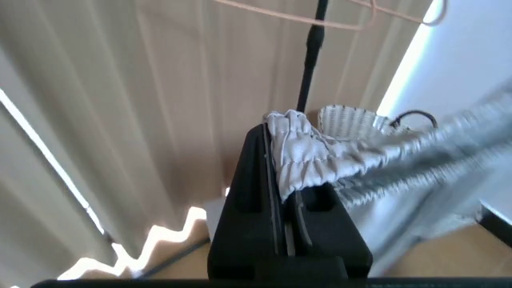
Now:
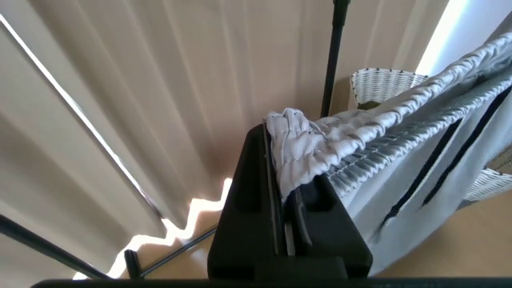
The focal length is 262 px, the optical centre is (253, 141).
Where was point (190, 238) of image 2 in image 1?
[143, 269]
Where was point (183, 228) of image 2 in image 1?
[136, 257]
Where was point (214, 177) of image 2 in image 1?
[178, 205]
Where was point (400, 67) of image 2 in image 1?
[364, 107]
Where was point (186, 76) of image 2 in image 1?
[156, 98]
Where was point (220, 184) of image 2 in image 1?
[184, 213]
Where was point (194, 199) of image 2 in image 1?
[153, 226]
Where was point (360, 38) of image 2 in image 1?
[329, 77]
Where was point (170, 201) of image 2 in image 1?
[123, 226]
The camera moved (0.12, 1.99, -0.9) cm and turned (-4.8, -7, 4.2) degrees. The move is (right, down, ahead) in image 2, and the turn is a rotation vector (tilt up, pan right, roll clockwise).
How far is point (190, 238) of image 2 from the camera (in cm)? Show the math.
In image 1: (143, 269)
Lens distortion: small
Without the rotation = (143, 269) rotated by (4.8, 7, -4.2) degrees = (190, 244)
Parallax in y = 244 - 238 = 6 px, too small to triangulate
Depth by eye ≈ 101.7 cm
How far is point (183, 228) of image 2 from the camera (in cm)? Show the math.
In image 1: (136, 257)
Lens distortion: small
Without the rotation = (136, 257) rotated by (4.8, 7, -4.2) degrees = (183, 234)
Parallax in y = 234 - 228 = 6 px, too small to triangulate
Depth by eye ≈ 101.6 cm
